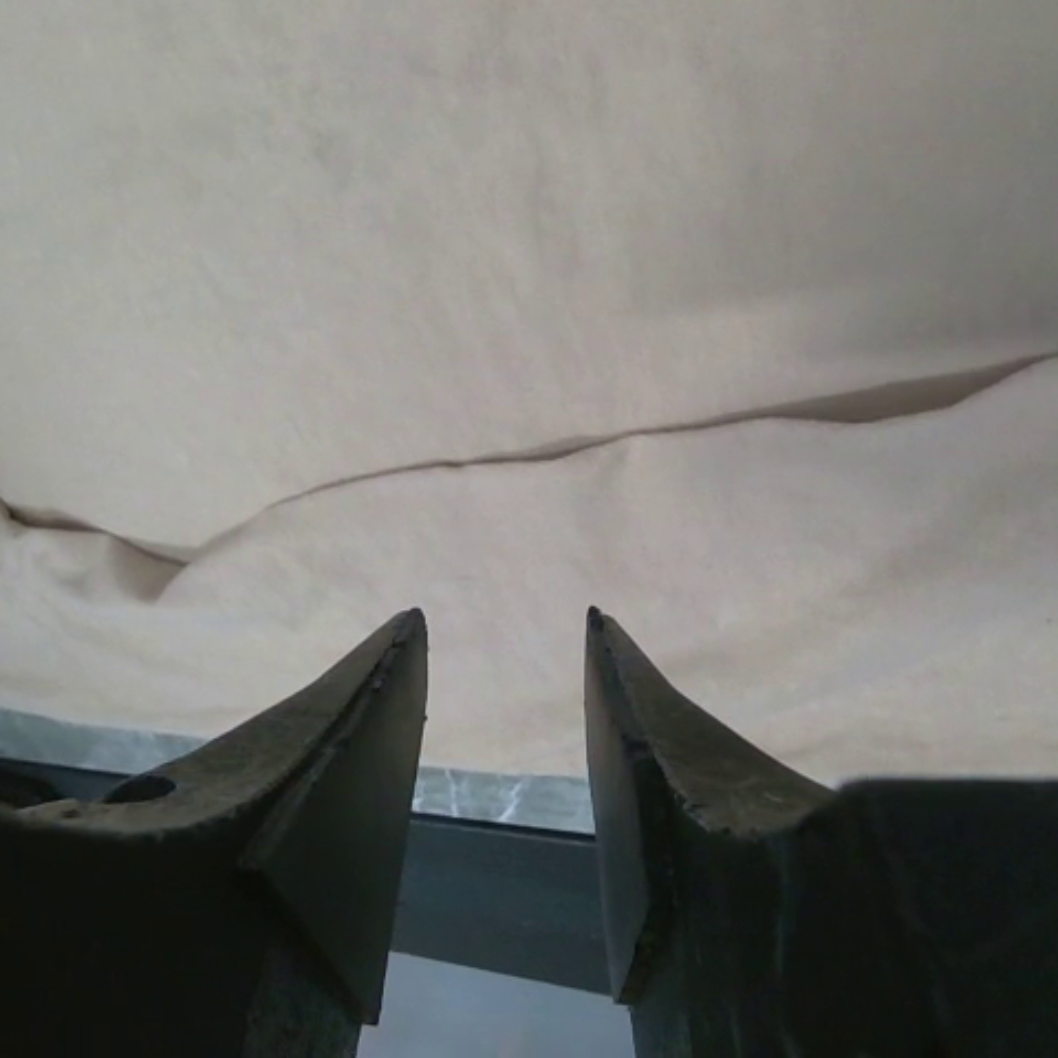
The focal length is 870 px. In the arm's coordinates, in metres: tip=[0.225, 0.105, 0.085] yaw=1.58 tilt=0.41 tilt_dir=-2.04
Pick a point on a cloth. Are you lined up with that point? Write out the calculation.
Cloth: at (973, 585)
Spot straight below the gripper: (630, 411)
Error right in the image: about 0.084 m
Error up in the image: about -0.029 m
Image right, in the arm's axes = (cos(yaw), sin(yaw)) = (cos(1.58), sin(1.58)) = (-0.009, 1.000)
Image up, in the arm's axes = (-sin(yaw), cos(yaw)) = (-1.000, -0.009)
Move = error right * image right + error up * image up = 0.084 * (-0.009, 1.000) + (-0.029) * (-1.000, -0.009) = (0.028, 0.084) m
Goal = tip + move = (0.225, 0.105) + (0.028, 0.084) = (0.253, 0.189) m
Length of the move = sqrt(0.028^2 + 0.084^2) = 0.089 m
Lined up (within 0.02 m)? 0.089 >= 0.02, so no
